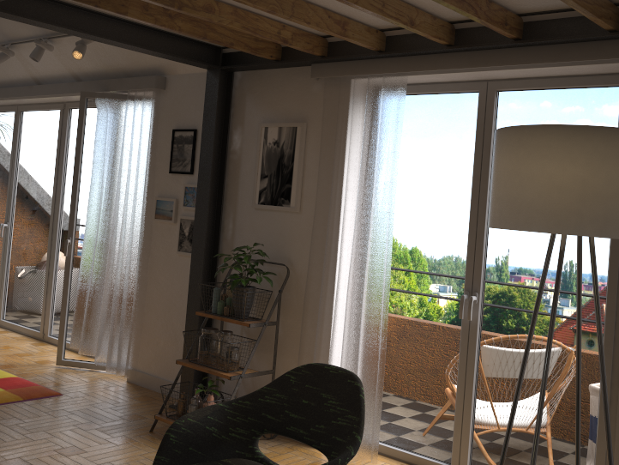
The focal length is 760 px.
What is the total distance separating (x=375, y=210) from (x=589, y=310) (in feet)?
4.17

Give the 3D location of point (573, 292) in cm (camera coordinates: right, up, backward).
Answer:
(136, -31, -394)

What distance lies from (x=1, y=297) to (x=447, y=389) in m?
5.13

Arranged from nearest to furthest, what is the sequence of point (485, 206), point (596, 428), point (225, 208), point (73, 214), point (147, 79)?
point (596, 428) → point (485, 206) → point (225, 208) → point (147, 79) → point (73, 214)

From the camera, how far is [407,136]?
4616mm

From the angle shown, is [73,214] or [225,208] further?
[73,214]

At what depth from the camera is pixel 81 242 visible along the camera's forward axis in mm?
6209

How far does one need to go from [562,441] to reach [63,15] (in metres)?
3.57

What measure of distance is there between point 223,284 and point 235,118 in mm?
1218

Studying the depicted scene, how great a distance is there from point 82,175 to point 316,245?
2.48m

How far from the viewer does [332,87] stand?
15.3ft

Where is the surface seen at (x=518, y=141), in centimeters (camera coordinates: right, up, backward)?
(55, 24, -200)

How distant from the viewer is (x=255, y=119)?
5.14 meters

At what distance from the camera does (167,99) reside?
5.77m

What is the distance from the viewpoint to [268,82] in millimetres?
5073

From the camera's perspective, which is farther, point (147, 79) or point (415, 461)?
point (147, 79)

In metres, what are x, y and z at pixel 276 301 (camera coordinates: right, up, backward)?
(-0.21, -0.43, -4.76)

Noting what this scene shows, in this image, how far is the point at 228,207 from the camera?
5.29 m

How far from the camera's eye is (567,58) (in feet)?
12.0

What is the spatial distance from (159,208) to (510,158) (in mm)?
4095

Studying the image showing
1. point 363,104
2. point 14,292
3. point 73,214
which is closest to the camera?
point 363,104

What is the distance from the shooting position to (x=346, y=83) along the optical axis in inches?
181

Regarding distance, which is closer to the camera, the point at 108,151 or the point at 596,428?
the point at 596,428
